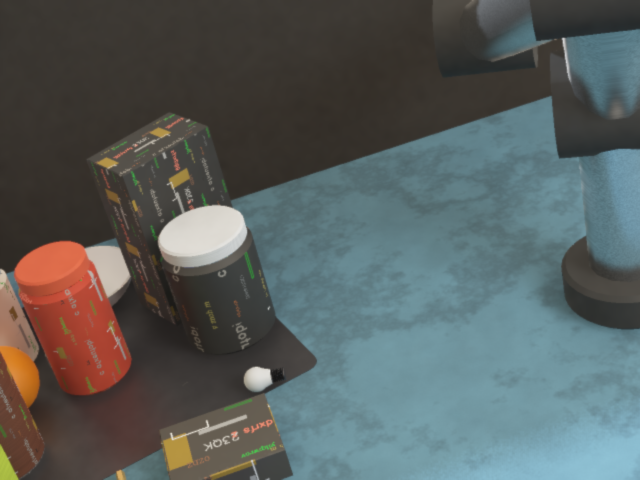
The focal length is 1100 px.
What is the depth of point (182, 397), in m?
0.965
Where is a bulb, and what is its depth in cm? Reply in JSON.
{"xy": [262, 378], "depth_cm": 93.9}
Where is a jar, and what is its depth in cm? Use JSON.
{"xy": [216, 280], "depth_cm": 95.1}
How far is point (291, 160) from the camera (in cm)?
146.6
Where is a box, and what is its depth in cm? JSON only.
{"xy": [227, 445], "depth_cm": 85.9}
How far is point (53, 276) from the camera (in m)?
0.927
